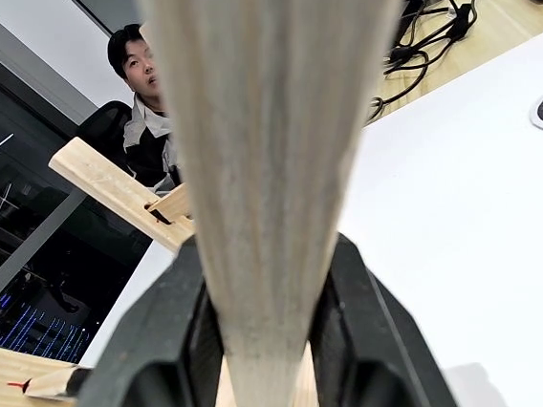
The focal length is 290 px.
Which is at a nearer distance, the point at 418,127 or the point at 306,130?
the point at 306,130

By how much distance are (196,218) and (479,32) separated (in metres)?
0.483

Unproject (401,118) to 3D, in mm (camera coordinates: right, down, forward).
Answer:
(155, -101, 352)

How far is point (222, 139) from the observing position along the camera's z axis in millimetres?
44

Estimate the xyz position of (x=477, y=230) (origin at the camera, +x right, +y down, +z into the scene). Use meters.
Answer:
(0.143, 0.019, 0.203)

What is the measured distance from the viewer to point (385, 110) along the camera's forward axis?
40.8cm

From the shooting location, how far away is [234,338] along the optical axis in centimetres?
6.8

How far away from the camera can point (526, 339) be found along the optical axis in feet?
0.483

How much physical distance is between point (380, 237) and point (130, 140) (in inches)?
41.44

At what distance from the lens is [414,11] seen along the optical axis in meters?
0.556

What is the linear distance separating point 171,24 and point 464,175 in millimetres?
266

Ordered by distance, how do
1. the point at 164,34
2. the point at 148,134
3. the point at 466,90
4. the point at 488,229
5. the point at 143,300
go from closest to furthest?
the point at 164,34 → the point at 143,300 → the point at 488,229 → the point at 466,90 → the point at 148,134

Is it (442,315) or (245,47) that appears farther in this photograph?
(442,315)

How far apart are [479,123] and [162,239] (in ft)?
1.044

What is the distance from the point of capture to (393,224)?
0.254 metres

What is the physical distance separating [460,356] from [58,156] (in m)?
0.349

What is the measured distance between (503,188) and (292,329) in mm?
221

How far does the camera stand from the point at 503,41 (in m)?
0.335

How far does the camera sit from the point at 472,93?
0.983 ft

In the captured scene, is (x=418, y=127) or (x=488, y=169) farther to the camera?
(x=418, y=127)

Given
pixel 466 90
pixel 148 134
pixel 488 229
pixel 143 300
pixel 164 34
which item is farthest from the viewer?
pixel 148 134

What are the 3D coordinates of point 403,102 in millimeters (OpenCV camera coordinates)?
(175, -133, 391)

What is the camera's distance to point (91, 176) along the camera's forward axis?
278mm
